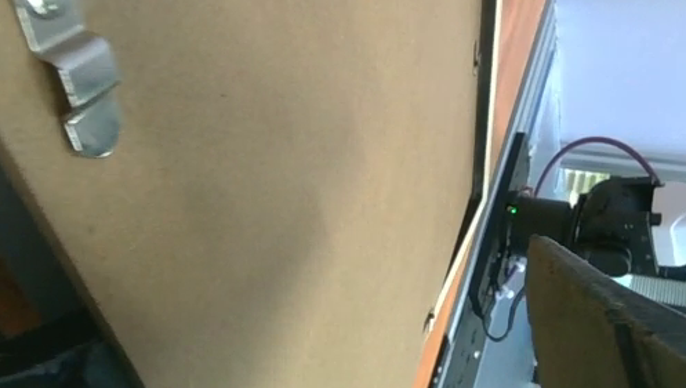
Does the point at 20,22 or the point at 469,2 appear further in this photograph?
the point at 469,2

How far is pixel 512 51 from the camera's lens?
0.56 meters

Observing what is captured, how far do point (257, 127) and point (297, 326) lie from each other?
7.1 cm

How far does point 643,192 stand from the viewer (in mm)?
527

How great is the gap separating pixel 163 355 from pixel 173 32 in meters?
0.06

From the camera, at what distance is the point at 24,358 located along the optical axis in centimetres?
7.8

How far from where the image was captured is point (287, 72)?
0.14 m

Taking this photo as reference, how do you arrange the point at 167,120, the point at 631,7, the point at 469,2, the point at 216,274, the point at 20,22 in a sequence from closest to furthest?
1. the point at 20,22
2. the point at 167,120
3. the point at 216,274
4. the point at 469,2
5. the point at 631,7

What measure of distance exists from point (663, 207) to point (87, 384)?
0.53 metres

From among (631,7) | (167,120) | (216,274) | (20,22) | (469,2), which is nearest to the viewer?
(20,22)

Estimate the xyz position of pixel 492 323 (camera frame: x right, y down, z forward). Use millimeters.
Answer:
(160, 138, 631)

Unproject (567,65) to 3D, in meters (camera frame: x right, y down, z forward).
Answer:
(0.315, -0.179, 0.807)

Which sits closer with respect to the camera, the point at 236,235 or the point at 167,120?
the point at 167,120

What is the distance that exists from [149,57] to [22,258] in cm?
3.6

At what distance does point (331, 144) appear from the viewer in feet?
0.59

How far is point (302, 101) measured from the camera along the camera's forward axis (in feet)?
0.51

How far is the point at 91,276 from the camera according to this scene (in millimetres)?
95

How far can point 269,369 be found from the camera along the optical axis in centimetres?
16.6

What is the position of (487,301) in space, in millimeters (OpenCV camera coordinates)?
(144, 107, 587)

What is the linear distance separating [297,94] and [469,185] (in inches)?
11.93

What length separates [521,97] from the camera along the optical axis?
0.62 metres

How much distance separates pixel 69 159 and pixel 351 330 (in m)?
0.16
